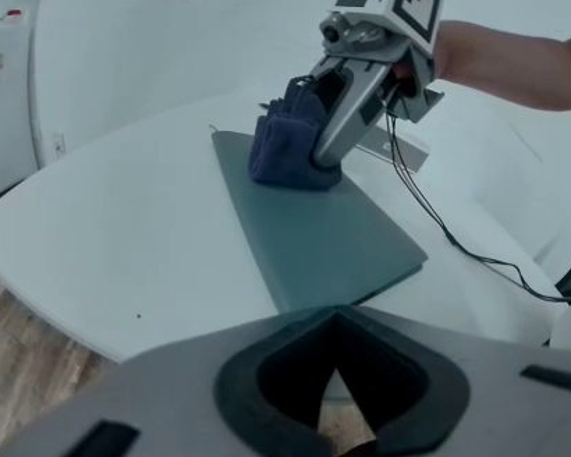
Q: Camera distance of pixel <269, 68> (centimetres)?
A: 48.4
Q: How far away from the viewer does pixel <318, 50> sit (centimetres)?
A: 43.7
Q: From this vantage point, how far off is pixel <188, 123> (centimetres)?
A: 24.7
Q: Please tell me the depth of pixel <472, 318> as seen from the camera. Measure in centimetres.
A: 13.5
